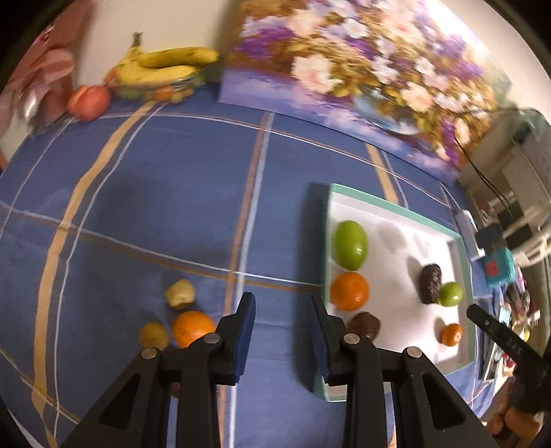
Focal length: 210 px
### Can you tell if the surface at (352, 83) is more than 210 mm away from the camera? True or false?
True

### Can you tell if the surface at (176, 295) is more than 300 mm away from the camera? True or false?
False

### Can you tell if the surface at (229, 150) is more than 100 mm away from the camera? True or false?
True

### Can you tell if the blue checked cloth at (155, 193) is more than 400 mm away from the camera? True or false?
False

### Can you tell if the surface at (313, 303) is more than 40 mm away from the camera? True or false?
True

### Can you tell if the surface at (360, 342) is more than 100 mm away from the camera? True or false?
False

